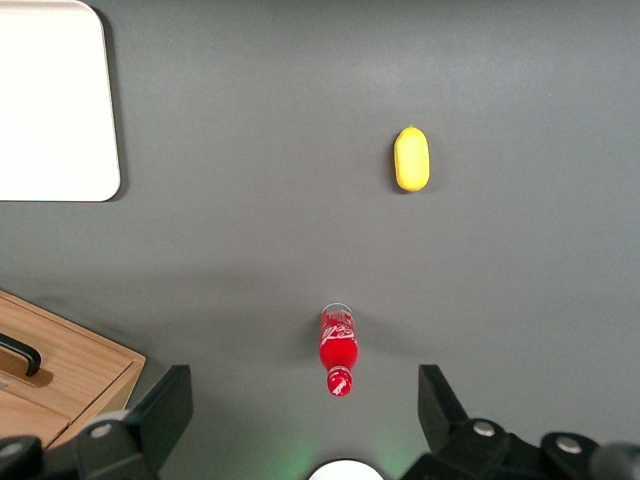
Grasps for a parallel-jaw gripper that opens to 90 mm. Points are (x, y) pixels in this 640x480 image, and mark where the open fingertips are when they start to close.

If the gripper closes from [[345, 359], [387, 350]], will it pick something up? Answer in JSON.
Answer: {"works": false, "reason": "finger_hits_object"}

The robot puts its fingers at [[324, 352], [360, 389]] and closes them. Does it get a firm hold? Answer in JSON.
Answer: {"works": true}

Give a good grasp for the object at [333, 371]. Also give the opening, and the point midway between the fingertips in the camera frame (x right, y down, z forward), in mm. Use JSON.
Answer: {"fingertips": [[318, 379], [359, 371]], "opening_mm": 52, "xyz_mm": [18, 168, 478]}

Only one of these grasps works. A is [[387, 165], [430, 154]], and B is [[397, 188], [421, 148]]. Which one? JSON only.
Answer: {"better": "A", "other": "finger_hits_object"}

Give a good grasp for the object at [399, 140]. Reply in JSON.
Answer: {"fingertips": [[386, 161], [431, 157]]}

